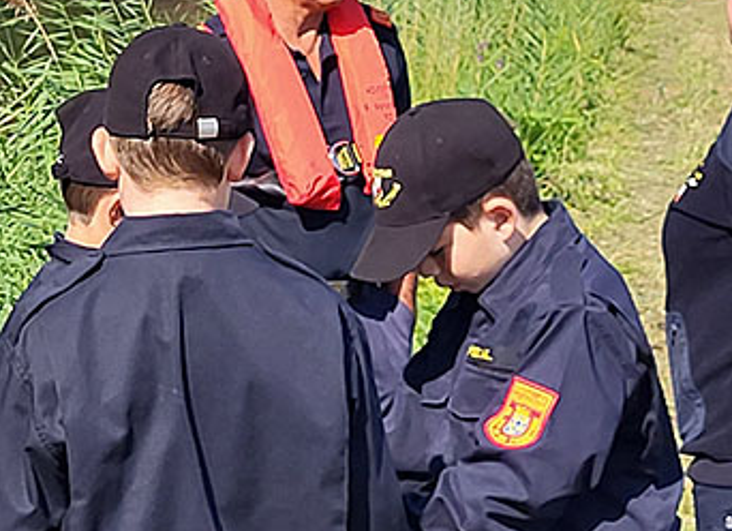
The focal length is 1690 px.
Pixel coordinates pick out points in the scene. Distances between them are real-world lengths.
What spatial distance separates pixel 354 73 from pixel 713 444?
192cm

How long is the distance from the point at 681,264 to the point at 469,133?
62 cm

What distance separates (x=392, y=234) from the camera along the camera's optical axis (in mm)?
2981

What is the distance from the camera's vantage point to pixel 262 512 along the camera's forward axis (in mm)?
2443

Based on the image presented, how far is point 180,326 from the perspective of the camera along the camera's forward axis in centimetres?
240

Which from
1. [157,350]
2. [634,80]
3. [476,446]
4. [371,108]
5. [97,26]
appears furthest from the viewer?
[634,80]

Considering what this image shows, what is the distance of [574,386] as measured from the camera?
284cm

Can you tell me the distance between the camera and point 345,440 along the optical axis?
2478 millimetres

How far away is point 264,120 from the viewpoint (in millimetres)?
4683

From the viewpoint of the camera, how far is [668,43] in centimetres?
1919

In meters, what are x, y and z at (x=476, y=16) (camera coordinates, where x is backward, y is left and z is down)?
(-11.21, -0.72, -1.64)

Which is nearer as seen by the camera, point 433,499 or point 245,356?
point 245,356

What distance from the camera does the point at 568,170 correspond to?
37.2 ft

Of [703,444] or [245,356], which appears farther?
[703,444]

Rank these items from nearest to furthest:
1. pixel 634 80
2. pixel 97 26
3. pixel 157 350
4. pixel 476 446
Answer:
pixel 157 350 < pixel 476 446 < pixel 97 26 < pixel 634 80

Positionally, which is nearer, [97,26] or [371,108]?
[371,108]

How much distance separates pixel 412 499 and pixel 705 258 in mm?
783

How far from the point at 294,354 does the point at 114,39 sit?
4.58 metres

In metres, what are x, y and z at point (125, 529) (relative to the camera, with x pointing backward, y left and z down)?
(-2.39, 0.34, 0.37)

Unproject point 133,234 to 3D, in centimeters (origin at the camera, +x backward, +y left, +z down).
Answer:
(-244, 34, -4)

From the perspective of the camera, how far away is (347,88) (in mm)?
4854

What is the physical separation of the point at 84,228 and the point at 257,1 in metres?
1.43

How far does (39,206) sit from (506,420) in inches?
126
